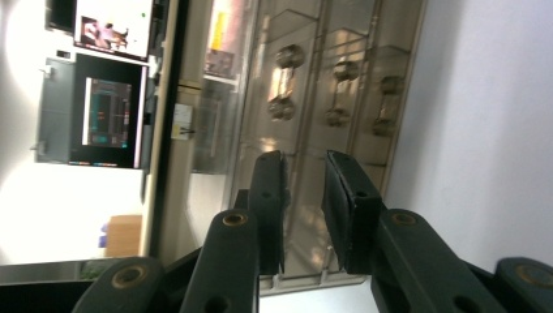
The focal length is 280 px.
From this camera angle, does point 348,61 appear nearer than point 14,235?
Yes

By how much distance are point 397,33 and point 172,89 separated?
1.001 meters

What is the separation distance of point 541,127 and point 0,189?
418.6 centimetres

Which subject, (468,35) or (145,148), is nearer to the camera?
(468,35)

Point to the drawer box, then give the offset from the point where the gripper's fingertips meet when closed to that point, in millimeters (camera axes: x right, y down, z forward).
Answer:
(326, 91), offset (18, -43, 41)

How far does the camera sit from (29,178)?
3.025m

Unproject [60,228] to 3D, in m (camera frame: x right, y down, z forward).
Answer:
(-2.482, 0.829, 3.223)

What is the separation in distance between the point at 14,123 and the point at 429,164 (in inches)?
154.13

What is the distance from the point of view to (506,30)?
0.133 metres

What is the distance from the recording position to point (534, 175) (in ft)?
0.390

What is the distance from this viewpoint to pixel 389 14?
0.162 metres

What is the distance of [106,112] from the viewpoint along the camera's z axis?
1486mm

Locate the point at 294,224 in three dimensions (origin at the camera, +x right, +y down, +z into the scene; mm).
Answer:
(10, 40, 165)

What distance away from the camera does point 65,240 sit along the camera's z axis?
10.718 ft

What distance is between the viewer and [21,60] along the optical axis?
277.7cm

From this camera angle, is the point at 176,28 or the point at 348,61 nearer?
the point at 348,61

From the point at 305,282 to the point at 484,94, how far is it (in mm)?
142

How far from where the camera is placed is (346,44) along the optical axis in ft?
0.504
